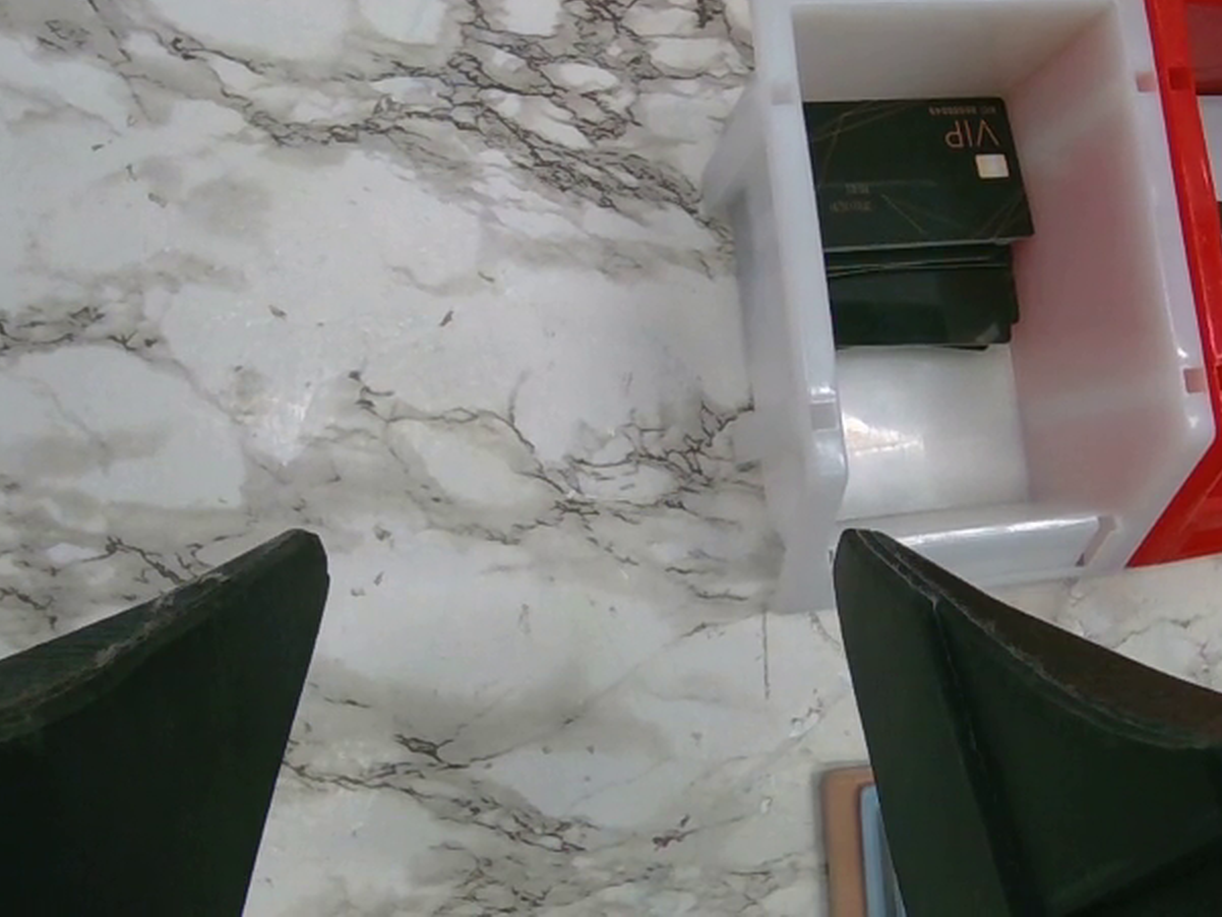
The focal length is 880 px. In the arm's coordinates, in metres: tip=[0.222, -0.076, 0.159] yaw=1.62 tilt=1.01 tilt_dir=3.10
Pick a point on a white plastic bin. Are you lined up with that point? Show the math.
White plastic bin: pixel (1009, 454)
Where the gripper would land, going straight down: (539, 556)
Offset right in the image ≈ 0.168 m
Offset up in the image ≈ 0.036 m
Image right, in the arm's axes = (cos(yaw), sin(yaw)) = (cos(1.62), sin(1.62)) = (-0.049, 0.999)
Image up, in the arm's axes = (-sin(yaw), cos(yaw)) = (-0.999, -0.049)
Move = offset right × image right + offset up × image up = 0.168 × (-0.049, 0.999) + 0.036 × (-0.999, -0.049) = (-0.044, 0.166) m
Goal = tip + move = (0.222, -0.076) + (-0.044, 0.166) = (0.178, 0.090) m
Distance to move = √((-0.044)² + 0.166²) = 0.172 m
Lined up (within 0.02 m)? 0.172 ≥ 0.02, so no
